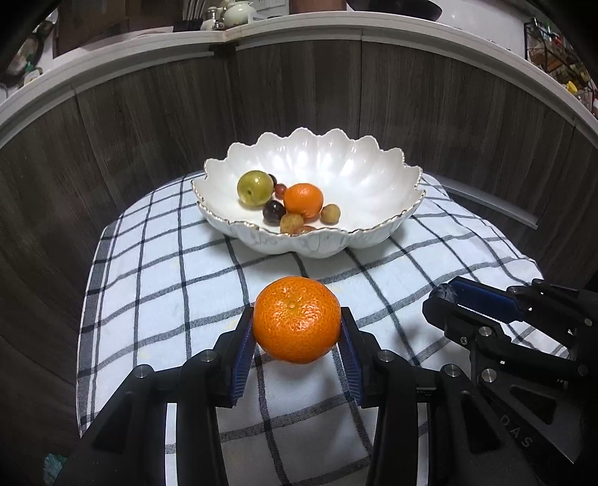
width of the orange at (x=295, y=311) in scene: 1.6 in
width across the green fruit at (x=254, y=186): 1.9 in
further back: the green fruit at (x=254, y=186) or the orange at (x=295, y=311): The green fruit
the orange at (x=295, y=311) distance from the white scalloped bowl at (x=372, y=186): 10.9 in
